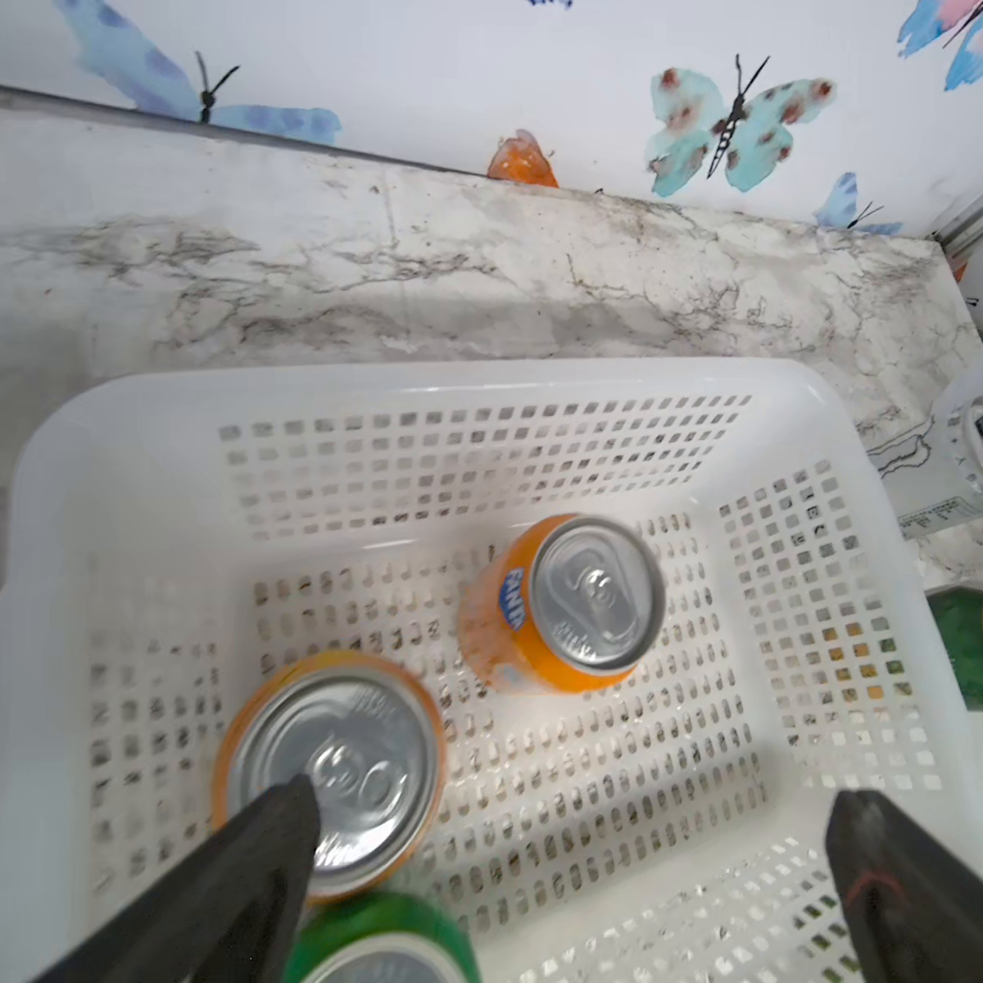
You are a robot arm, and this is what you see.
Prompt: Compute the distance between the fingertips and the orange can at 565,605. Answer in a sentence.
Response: Distance is 3.9 inches.

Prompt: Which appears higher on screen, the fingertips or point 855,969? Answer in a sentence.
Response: In the image, the fingertips appear higher than point 855,969.

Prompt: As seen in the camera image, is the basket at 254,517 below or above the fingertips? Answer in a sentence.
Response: In the camera image, the basket at 254,517 is above the fingertips.

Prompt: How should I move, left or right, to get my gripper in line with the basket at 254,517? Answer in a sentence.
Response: For the basket, it's left.

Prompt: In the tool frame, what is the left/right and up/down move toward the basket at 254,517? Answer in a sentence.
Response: It's 5.3 inches to the left and 0.9 inches down.

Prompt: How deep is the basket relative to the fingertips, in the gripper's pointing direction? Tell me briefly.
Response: 5.7 inches along the approach axis.

